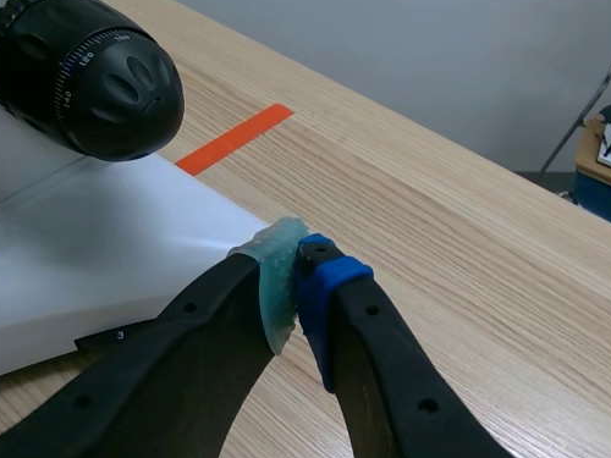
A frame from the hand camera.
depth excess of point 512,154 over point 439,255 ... 37 in
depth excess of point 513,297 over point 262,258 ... 7 in
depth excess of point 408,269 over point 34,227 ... 3 in
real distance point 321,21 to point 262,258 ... 44 in
